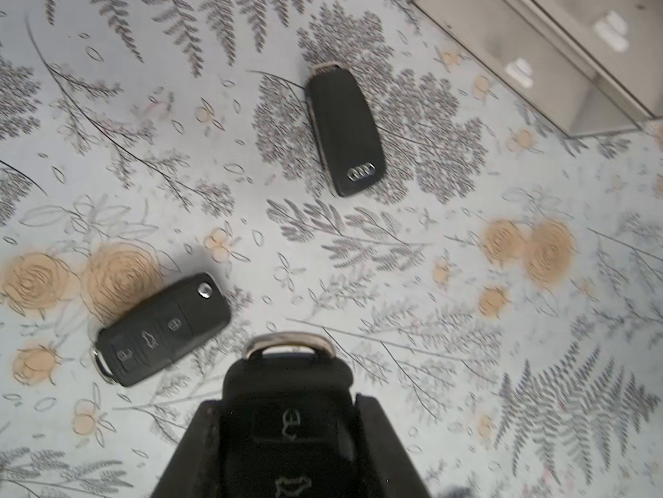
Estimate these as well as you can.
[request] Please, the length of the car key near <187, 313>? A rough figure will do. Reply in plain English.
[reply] 7 centimeters, roughly.
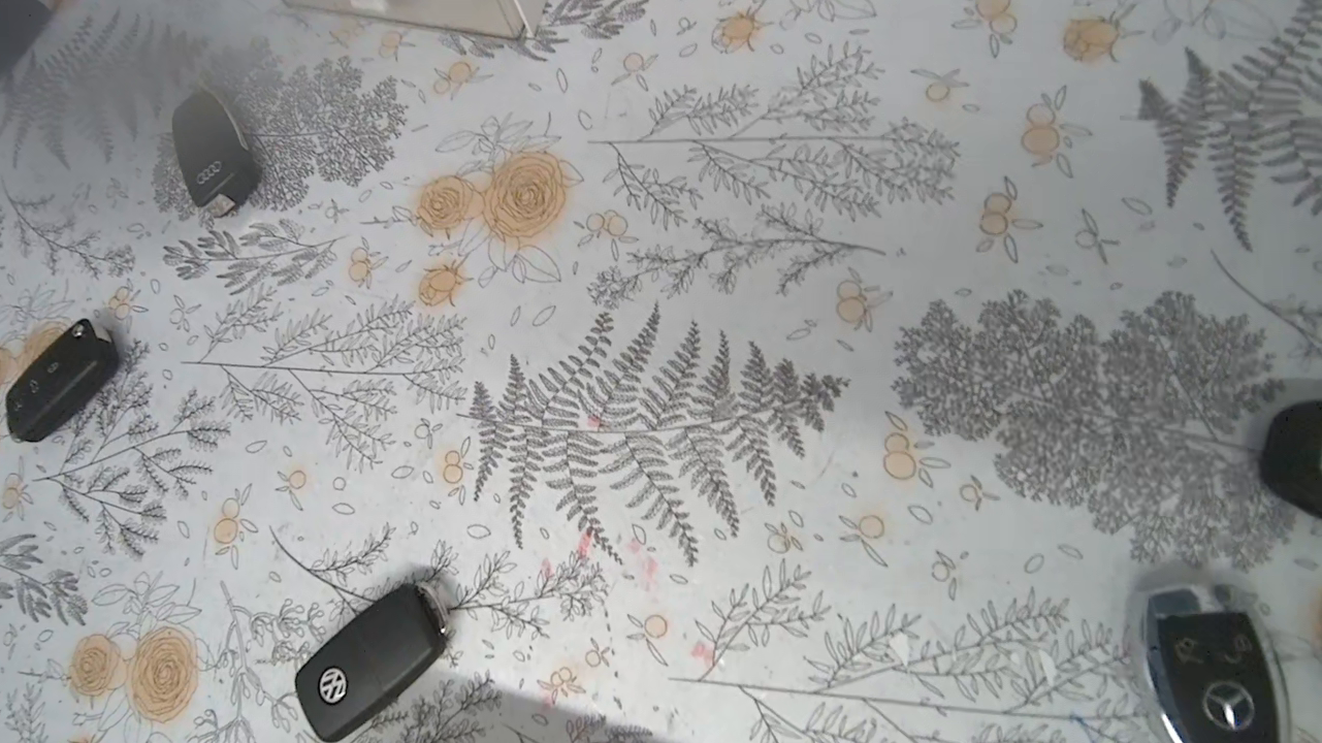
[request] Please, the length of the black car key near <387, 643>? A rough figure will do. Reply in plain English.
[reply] 7 centimeters, roughly.
